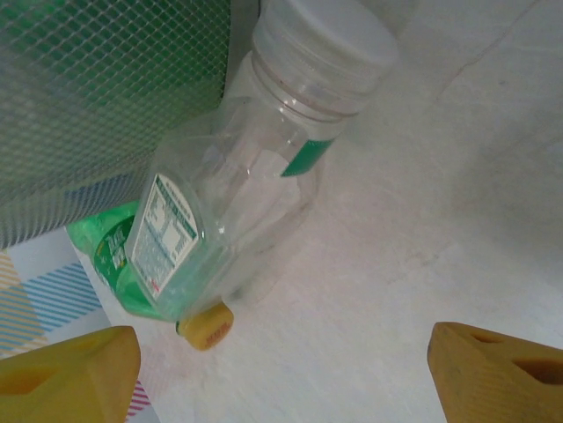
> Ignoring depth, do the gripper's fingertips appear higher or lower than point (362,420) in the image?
higher
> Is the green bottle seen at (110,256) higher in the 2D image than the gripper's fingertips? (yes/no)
yes
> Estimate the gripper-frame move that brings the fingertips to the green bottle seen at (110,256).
left by 109 millimetres, down by 49 millimetres and forward by 117 millimetres
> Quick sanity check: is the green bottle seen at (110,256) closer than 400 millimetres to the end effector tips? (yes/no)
yes
